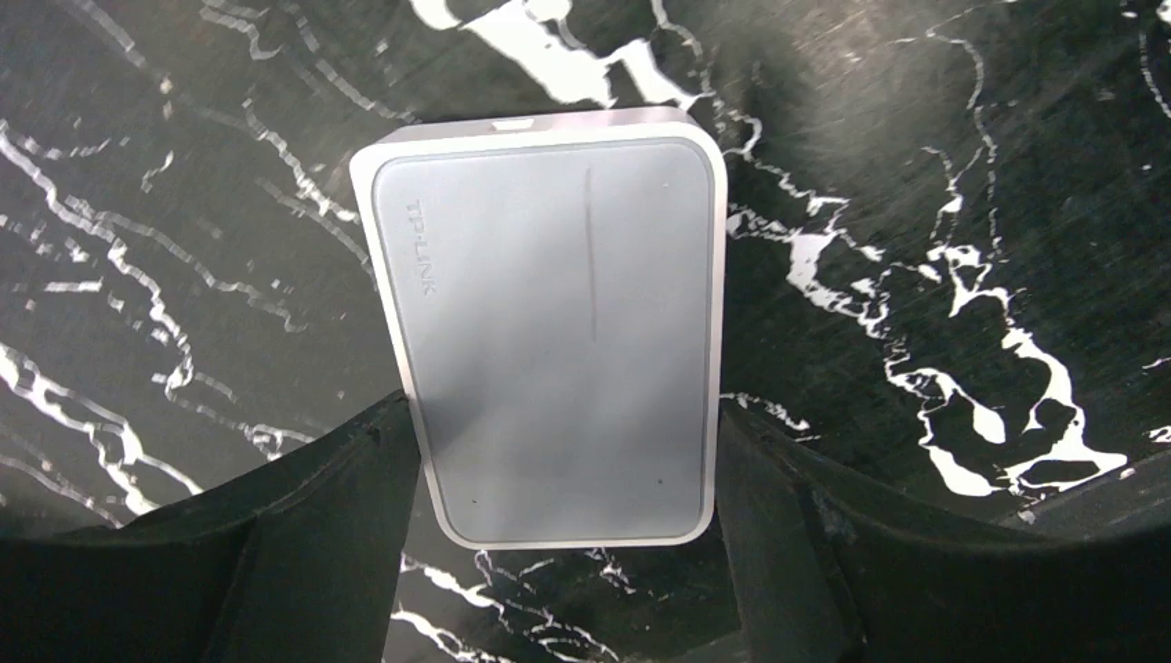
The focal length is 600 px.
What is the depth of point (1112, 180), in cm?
12.1
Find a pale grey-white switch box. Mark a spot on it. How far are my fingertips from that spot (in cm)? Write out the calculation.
Where the fingertips would meet: pixel (565, 408), depth ≈ 14.9 cm
Pale grey-white switch box: pixel (543, 217), depth ≈ 11.3 cm
Forward = object depth - fingertip depth = 11.3 - 14.9 = -3.6 cm
Right of the fingertips ≈ -0.4 cm
Down from the fingertips ≈ -4.0 cm
Straight-line distance = sqrt(forward^2 + right^2 + down^2) = sqrt((-3.6)^2 + (-0.4)^2 + (-4.0)^2) = 5.4 cm
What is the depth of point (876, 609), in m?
0.068
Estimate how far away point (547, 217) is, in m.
0.113
